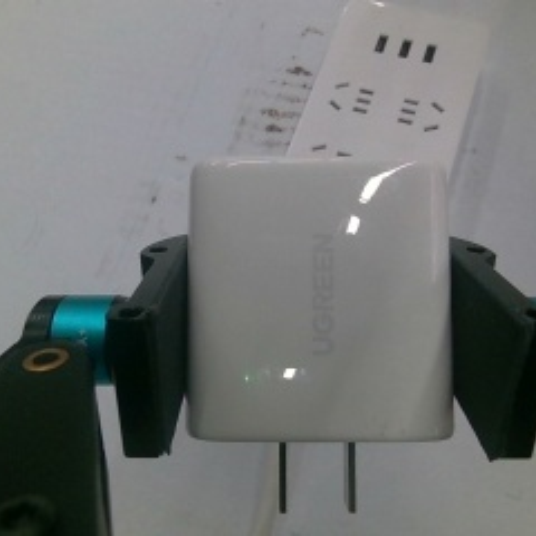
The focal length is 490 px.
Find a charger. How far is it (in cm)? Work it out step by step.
Location: (322, 324)
Endpoints: (320, 161), (320, 441)
Size in pixels = 441 - 161 = 280 px
Actual size ≈ 5.3 cm
Distance = focal length * actual size / size in pixels = 490 * 5.3 / 280 = 9.3 cm
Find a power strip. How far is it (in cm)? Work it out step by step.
Location: (398, 77)
Endpoints: (320, 73), (467, 111)
Size in pixels = sqrt((467 - 320)^2 + (111 - 73)^2) = 152 px
Actual size ≈ 8.4 cm
Distance = focal length * actual size / size in pixels = 490 * 8.4 / 152 = 27.1 cm
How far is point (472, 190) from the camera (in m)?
0.274
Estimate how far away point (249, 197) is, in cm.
9.5
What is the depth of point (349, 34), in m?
0.284
